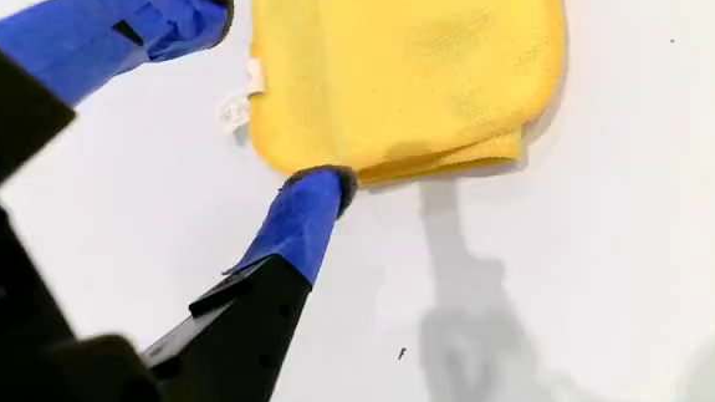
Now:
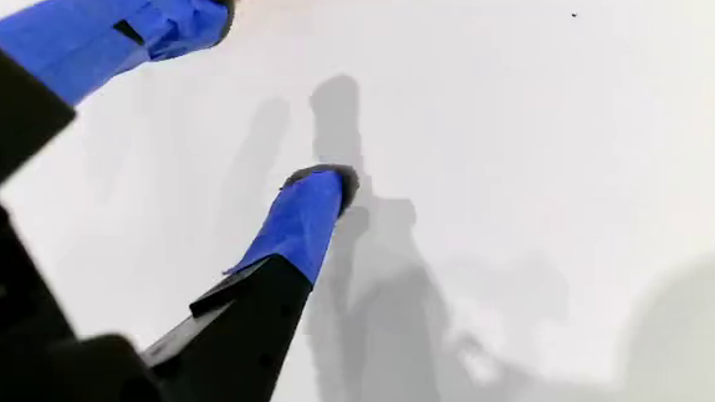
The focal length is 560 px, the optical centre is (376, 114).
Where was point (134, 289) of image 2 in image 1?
hidden
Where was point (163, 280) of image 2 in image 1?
hidden
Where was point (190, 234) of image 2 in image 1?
hidden
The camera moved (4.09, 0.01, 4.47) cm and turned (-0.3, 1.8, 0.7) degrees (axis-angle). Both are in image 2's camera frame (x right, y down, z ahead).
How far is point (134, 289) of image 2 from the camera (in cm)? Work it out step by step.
In image 1: hidden, so can't triangulate
Depth ≈ 23.8 cm
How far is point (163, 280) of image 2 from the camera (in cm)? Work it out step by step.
In image 1: hidden, so can't triangulate
Depth ≈ 22.8 cm
